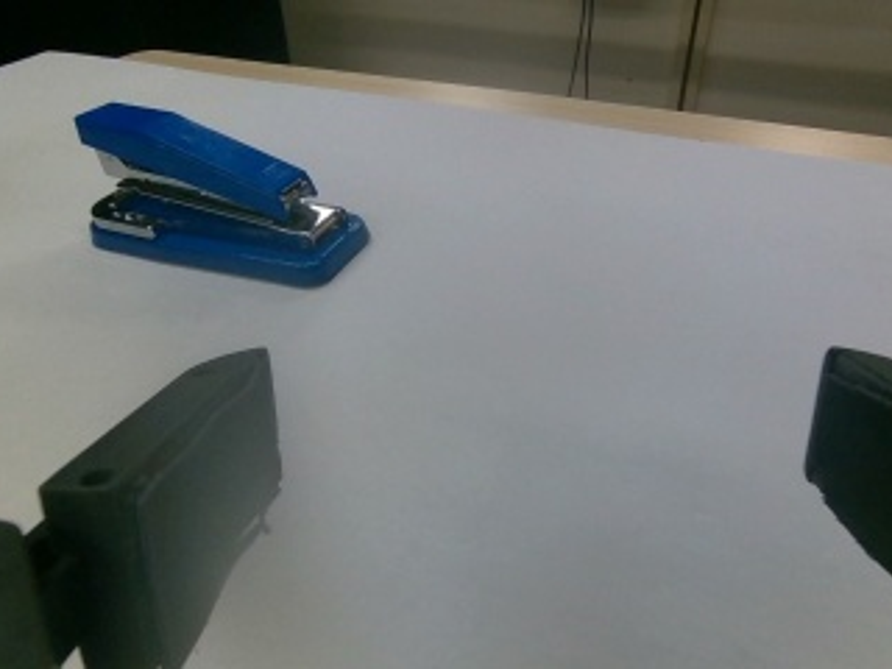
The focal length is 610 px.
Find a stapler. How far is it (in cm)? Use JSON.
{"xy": [210, 207], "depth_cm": 27.0}
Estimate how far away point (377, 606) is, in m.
0.153
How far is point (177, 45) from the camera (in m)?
1.060
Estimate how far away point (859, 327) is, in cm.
22.7
